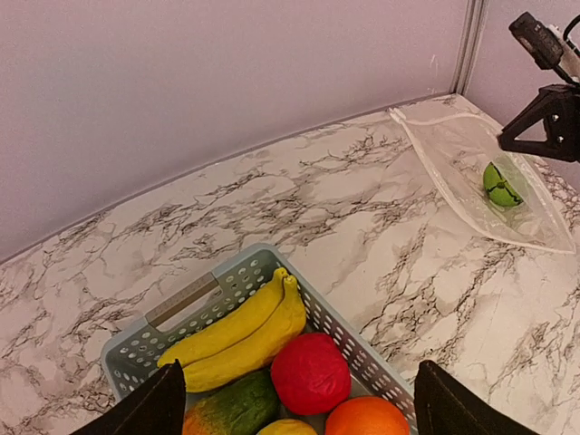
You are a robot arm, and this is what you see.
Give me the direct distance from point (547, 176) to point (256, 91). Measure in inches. 22.7 in
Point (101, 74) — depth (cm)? 34.1 cm
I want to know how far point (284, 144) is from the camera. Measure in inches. 20.9 in
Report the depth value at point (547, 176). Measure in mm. 453 mm
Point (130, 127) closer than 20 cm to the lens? No
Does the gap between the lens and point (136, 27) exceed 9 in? Yes
